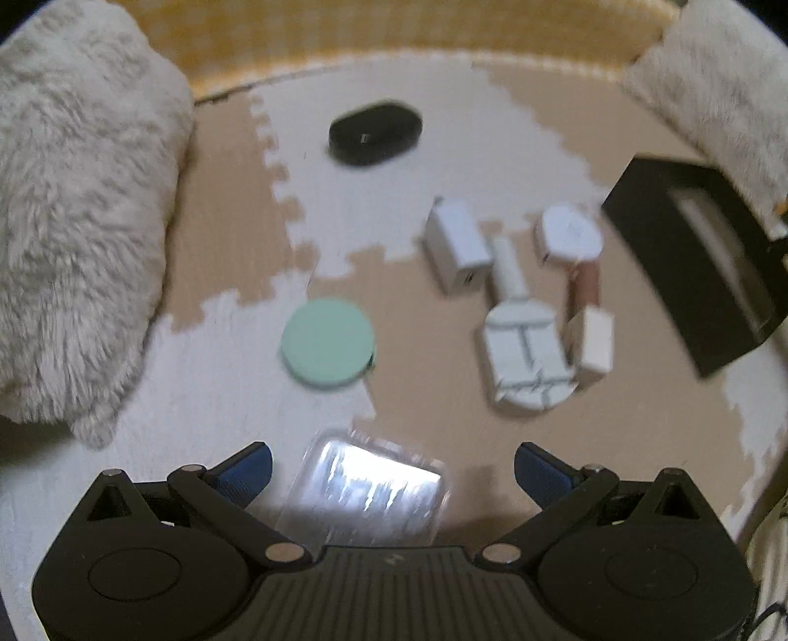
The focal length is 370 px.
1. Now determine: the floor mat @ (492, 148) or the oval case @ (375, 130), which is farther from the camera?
The floor mat.
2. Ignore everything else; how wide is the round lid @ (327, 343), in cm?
Roughly 5.2 cm.
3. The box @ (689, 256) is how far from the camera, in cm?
Roughly 20.0 cm.
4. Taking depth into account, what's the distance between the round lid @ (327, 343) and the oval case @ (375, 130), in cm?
Roughly 17.4 cm.
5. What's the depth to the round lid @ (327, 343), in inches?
Roughly 7.6 in.
